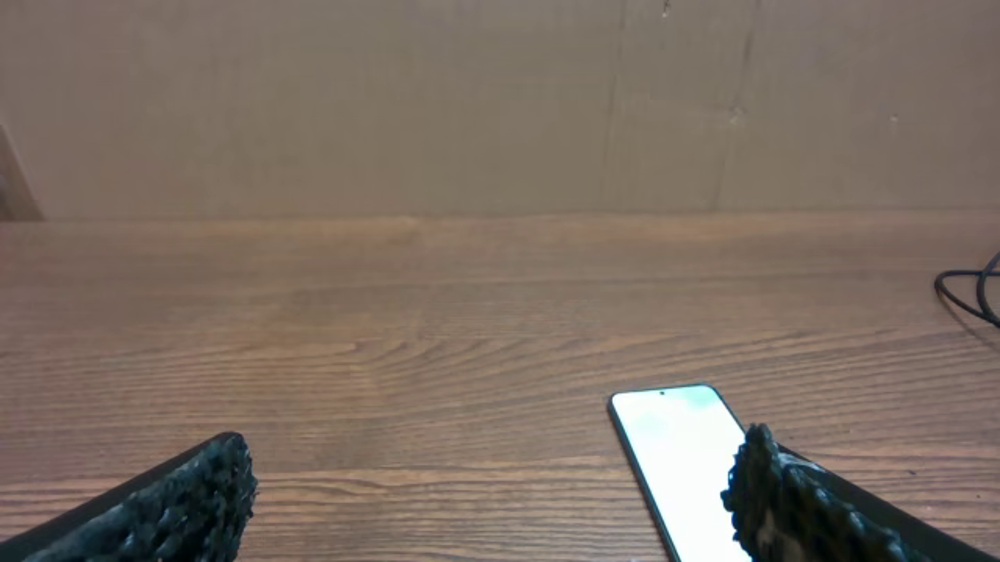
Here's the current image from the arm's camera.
Should the end effector go left or right so it's aligned with the phone at (678, 459)? Tell me briefly. -> right
gripper pushed 100 millimetres where it points... still short of the phone at (678, 459)? -> Yep
